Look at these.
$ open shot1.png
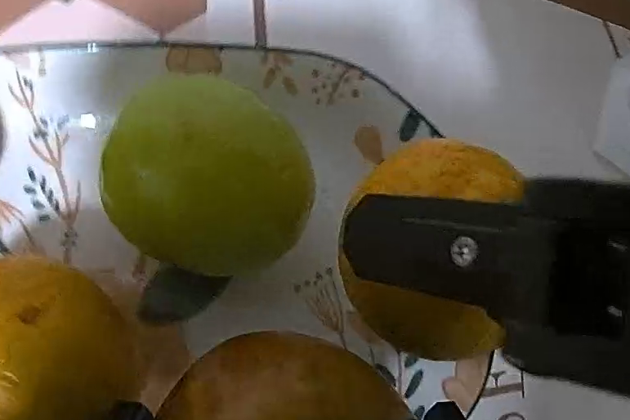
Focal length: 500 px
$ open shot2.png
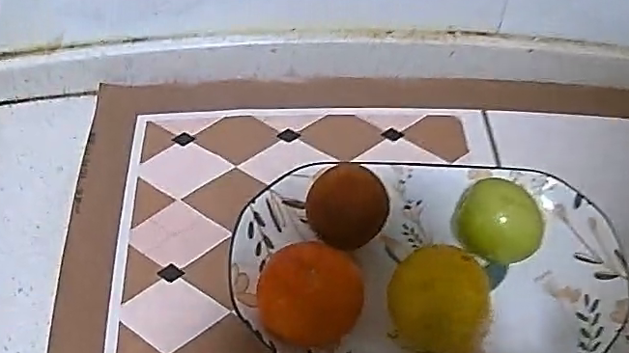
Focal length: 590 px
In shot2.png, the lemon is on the right.
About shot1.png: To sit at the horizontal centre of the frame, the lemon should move right.
